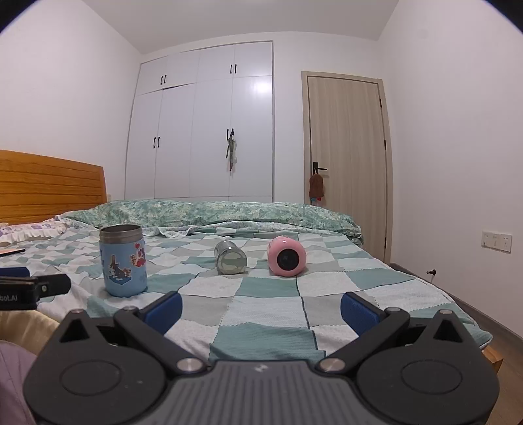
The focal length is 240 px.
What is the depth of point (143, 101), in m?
2.25
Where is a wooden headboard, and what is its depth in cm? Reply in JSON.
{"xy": [55, 192], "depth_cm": 129.9}
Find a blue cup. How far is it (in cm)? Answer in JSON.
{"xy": [122, 244], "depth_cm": 31.9}
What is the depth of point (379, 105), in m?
2.04
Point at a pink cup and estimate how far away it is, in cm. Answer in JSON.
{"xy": [286, 253], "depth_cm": 47.0}
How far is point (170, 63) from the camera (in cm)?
217.3
